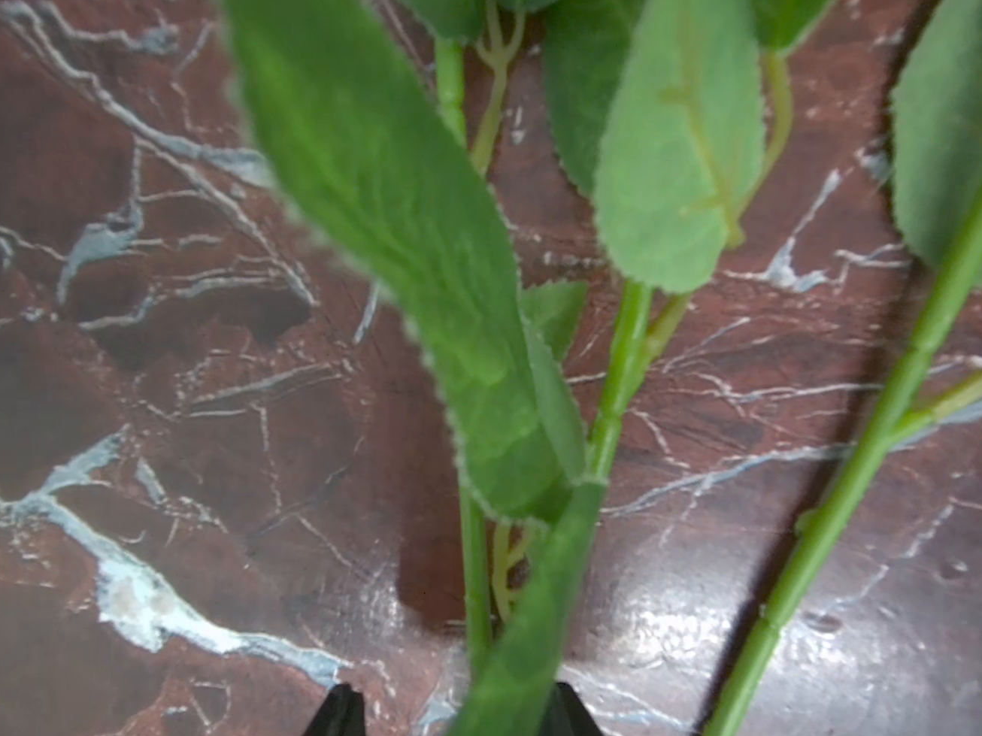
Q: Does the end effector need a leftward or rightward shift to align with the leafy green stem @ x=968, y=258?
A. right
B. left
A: A.
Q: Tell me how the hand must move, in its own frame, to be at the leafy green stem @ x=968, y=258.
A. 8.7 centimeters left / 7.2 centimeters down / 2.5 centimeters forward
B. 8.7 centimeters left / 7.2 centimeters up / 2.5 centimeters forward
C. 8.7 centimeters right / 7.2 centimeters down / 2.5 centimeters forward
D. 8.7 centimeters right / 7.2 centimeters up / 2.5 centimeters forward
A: D.
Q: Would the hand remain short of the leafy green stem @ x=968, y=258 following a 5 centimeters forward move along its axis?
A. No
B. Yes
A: A.
